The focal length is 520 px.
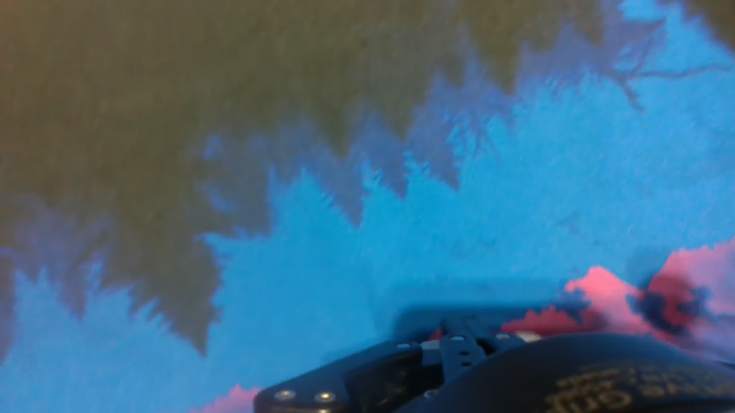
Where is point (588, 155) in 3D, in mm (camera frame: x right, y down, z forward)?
(99, -25, 241)

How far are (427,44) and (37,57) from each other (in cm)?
18.1

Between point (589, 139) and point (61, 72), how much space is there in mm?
246

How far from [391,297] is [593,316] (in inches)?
3.64

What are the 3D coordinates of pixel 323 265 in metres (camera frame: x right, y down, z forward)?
(-0.024, 0.026, 0.237)

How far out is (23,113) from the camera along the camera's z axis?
239mm

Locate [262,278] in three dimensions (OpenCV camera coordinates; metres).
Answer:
(-0.051, 0.032, 0.236)

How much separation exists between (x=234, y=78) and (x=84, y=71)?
6.9 centimetres

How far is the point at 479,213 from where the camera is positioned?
0.239 metres

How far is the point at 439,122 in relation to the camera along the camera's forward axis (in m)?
0.241

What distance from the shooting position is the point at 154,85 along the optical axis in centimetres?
24.0

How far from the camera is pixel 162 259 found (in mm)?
236

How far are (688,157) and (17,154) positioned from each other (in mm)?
309

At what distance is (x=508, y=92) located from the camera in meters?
0.242

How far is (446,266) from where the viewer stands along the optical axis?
0.238 m

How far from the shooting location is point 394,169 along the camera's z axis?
0.786 feet

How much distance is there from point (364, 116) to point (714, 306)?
0.601 ft

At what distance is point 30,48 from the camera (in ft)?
0.790
